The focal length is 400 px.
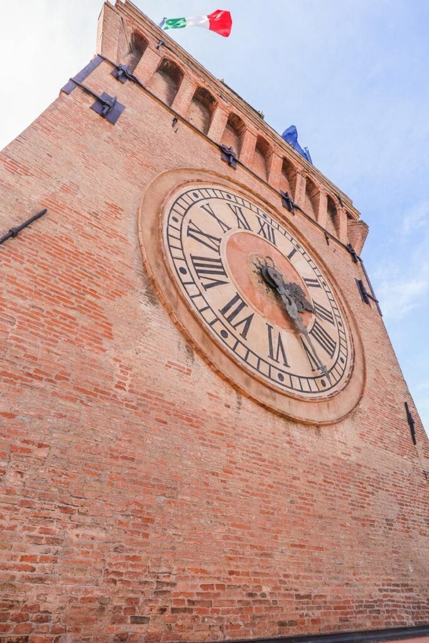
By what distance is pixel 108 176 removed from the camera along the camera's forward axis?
4691 mm

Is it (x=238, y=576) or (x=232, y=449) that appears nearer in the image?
(x=238, y=576)

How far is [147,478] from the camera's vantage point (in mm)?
3027

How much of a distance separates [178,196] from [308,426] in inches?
134

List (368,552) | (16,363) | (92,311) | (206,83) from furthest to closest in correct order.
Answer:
(206,83) → (368,552) → (92,311) → (16,363)

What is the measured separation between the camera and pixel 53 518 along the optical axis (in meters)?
2.51

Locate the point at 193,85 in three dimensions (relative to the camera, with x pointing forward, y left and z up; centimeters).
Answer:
(751, 39, 447)

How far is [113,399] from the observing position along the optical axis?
3.22 meters

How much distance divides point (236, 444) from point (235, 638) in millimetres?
1457

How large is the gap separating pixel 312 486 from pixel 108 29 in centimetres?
753

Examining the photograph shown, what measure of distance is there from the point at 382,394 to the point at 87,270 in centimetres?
492

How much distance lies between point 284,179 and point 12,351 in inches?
288

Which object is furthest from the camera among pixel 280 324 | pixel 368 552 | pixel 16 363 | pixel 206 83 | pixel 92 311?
pixel 206 83

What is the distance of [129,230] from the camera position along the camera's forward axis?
441 cm

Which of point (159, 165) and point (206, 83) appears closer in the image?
point (159, 165)

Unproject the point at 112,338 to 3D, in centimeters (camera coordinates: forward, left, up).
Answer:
(353, 90, -15)

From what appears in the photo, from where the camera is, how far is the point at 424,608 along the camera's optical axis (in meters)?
4.36

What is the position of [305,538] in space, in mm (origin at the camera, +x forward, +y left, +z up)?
(3723, -855, -2036)

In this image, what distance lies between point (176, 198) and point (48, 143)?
1675mm

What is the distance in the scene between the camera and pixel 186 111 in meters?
7.01

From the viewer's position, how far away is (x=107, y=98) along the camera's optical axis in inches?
217

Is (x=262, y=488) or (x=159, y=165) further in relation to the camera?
(x=159, y=165)

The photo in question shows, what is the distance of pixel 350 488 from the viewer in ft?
14.9
